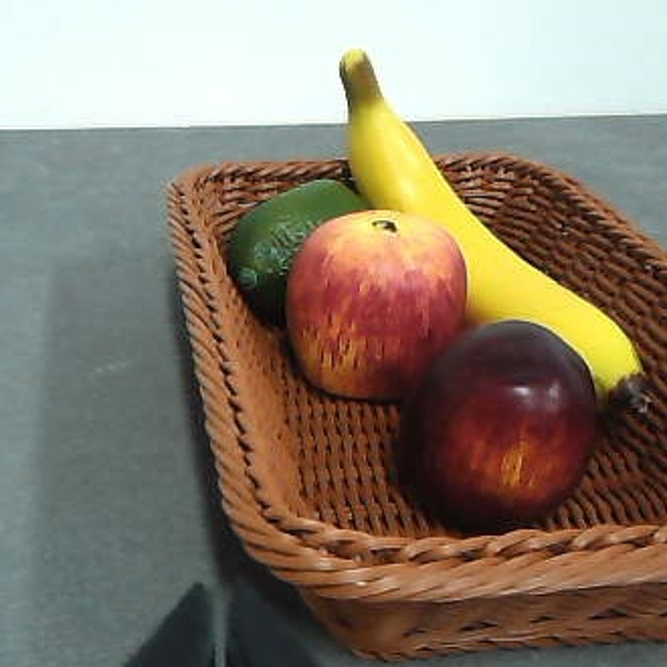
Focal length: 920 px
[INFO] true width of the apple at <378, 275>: 67 mm.
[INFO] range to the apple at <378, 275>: 332 mm.
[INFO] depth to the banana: 413 mm.
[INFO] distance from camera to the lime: 399 mm.
